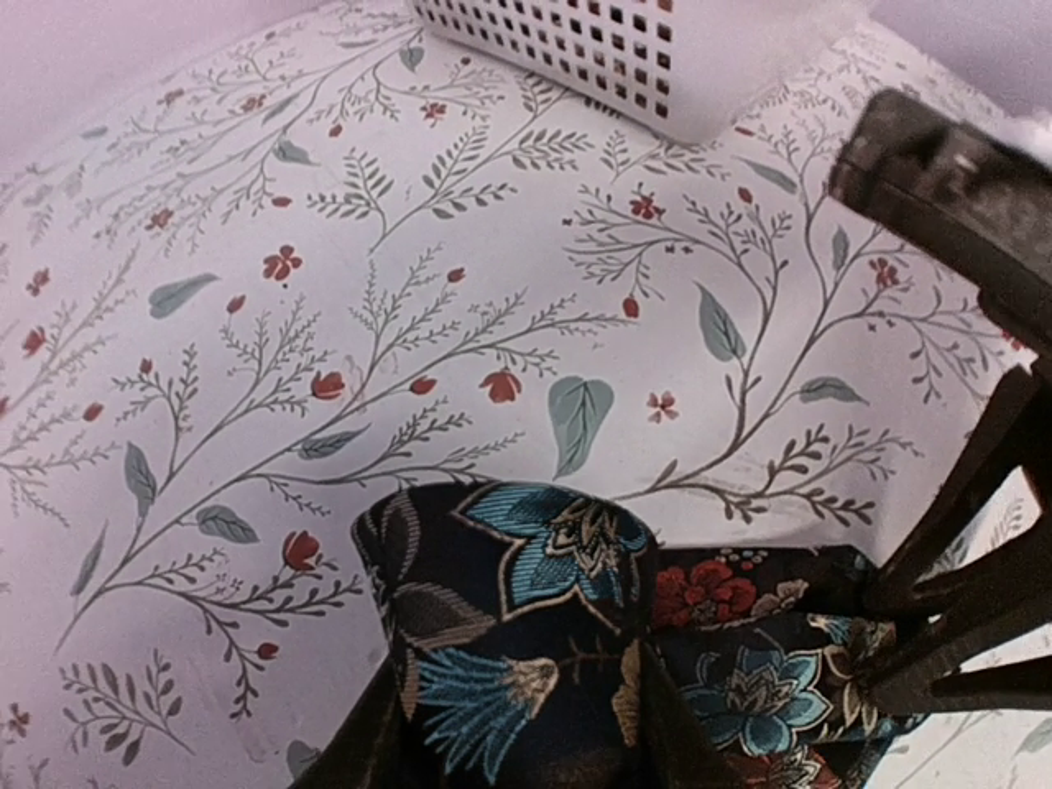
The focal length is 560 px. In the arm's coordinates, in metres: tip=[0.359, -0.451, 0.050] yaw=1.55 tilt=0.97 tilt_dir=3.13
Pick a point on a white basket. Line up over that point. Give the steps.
White basket: pixel (678, 64)
Spot straight below the gripper: (527, 673)
Offset right in the picture ≈ 0.059 m
Offset up in the picture ≈ 0.190 m
Picture right, in the arm's axes = (cos(yaw), sin(yaw)) = (cos(1.55), sin(1.55)) = (0.021, 1.000)
Picture up, in the arm's axes = (-sin(yaw), cos(yaw)) = (-1.000, 0.021)
Move = offset right × picture right + offset up × picture up = 0.059 × (0.021, 1.000) + 0.190 × (-1.000, 0.021) = (-0.189, 0.063) m
New position = tip + move = (0.359, -0.451) + (-0.189, 0.063) = (0.170, -0.388) m
Distance to move = √((-0.189)² + 0.063²) = 0.199 m
Lined up before moving (within 0.02 m)? 0.199 ≥ 0.02, so no
